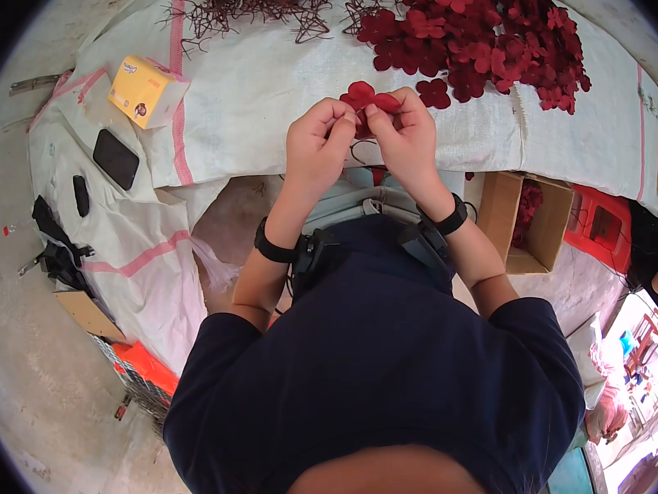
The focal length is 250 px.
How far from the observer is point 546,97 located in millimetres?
253

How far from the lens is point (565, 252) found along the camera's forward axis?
99.6 centimetres

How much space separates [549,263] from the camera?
73.5 centimetres

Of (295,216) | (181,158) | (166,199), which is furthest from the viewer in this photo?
(166,199)

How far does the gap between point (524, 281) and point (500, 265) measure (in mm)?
1178

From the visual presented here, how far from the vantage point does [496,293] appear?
269 millimetres

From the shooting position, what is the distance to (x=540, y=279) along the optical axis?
3.489 ft

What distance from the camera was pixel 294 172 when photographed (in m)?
0.222

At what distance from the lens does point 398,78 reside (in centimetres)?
29.5

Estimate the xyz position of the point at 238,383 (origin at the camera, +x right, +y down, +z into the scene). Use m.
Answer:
(-0.070, 0.102, 0.162)

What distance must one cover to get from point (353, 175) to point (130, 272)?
612 millimetres

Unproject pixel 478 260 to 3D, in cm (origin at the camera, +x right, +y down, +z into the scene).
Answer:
(19.0, 1.5, 28.0)

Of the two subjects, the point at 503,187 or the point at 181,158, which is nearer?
the point at 181,158

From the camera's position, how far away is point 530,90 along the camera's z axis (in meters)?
0.262

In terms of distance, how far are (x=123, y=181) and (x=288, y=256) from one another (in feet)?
1.420

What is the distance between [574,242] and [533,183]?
462 mm

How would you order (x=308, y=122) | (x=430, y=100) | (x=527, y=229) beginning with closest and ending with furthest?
(x=308, y=122) → (x=430, y=100) → (x=527, y=229)

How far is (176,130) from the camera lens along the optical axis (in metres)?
0.344

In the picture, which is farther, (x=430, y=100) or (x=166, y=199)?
(x=166, y=199)

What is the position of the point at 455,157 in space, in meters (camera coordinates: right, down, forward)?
(0.188, -0.137, 0.328)

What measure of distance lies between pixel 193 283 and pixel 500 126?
0.914 metres

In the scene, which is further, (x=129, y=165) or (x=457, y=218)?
(x=129, y=165)

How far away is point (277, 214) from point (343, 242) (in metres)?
0.116
